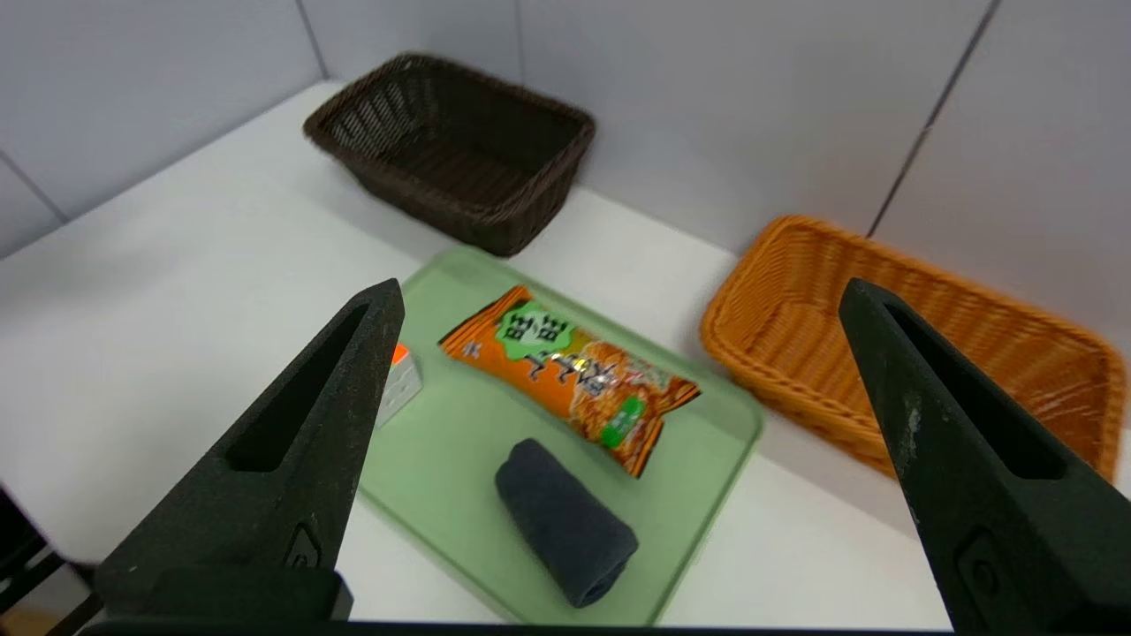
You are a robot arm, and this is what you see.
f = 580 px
Question: how long the dark woven basket seen at (x=461, y=147) in real life
Answer: 29.3 cm.

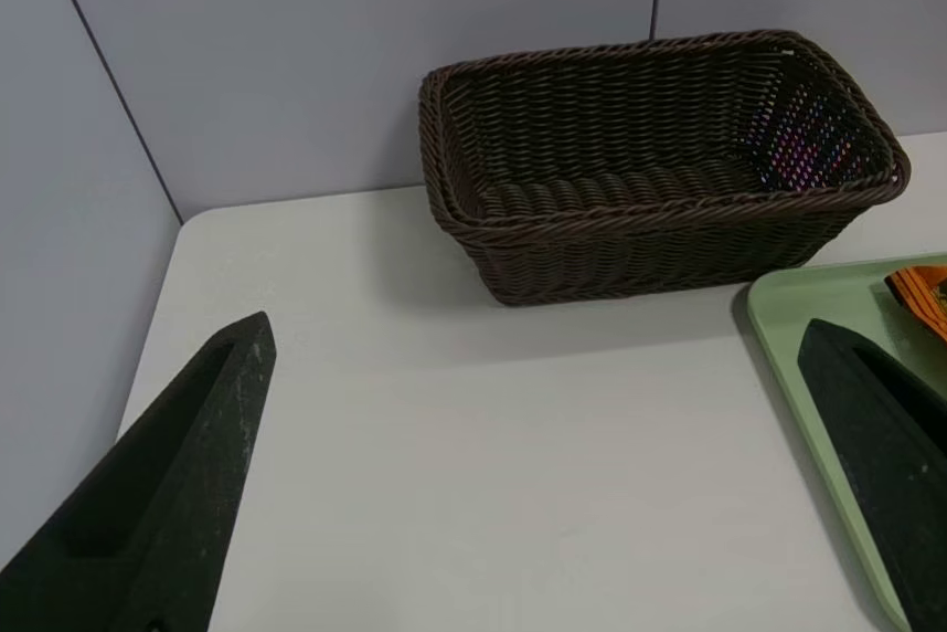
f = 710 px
Question: how long the dark brown basket in real life
Answer: 29.7 cm.

